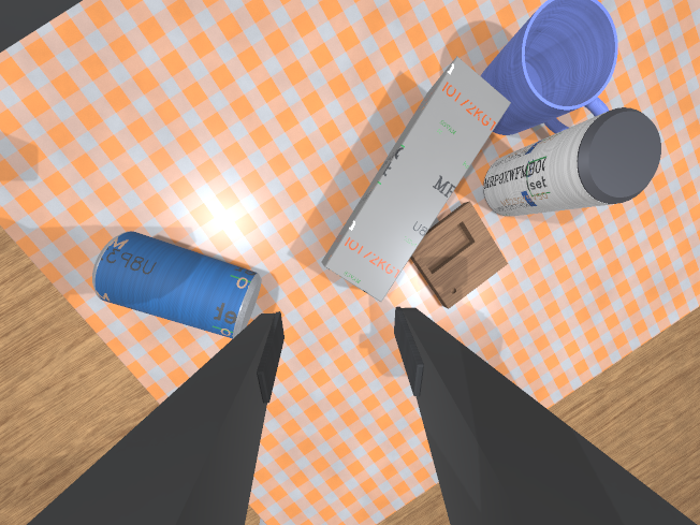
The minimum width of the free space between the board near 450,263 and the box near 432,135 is 0.008 meters.
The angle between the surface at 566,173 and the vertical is 0 deg.
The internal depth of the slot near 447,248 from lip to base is 0.011 meters.
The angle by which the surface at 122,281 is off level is 5 deg.
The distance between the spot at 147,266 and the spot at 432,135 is 0.260 meters.
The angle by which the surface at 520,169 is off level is 90 deg.
